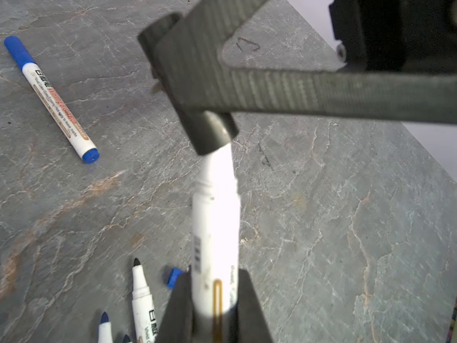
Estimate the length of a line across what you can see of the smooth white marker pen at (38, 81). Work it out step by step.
Actual size ~ 13.9 cm
Edges: (7, 37), (94, 161)
Size in the image = sqrt((94 - 7)**2 + (161 - 37)**2) = 151 px
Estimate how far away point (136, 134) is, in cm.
25.7
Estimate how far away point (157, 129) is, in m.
0.269
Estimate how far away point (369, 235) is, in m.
0.309
